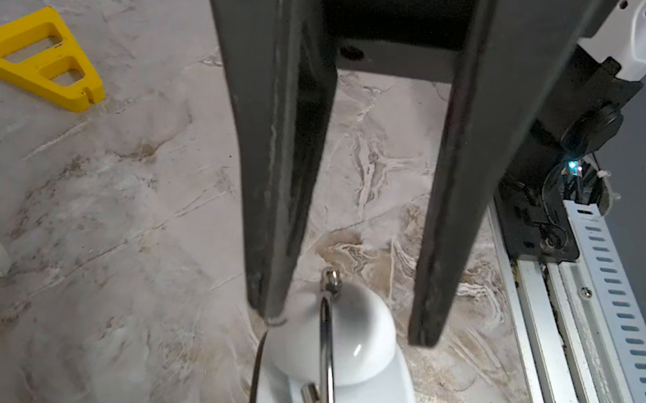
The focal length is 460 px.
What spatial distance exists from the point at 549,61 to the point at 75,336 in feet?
1.12

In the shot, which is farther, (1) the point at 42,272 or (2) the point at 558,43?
(1) the point at 42,272

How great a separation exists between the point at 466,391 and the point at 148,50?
43.3cm

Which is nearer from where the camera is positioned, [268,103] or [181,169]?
[268,103]

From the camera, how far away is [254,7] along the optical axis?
0.09m

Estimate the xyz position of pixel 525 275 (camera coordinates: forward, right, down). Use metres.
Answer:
(0.423, 0.186, 0.064)

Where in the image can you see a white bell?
(360, 343)

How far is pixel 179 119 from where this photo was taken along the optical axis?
0.45 metres

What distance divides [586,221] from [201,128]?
396mm

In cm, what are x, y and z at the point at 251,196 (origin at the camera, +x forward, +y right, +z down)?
(10.4, -1.6, -0.1)

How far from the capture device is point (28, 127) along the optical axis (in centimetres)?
41.7

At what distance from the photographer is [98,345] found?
0.33 m

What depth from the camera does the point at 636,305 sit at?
423 mm

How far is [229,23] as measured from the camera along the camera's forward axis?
0.10 metres

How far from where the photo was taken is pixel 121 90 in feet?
1.50

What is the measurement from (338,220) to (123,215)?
0.18 m

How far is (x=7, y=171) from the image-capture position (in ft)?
1.27
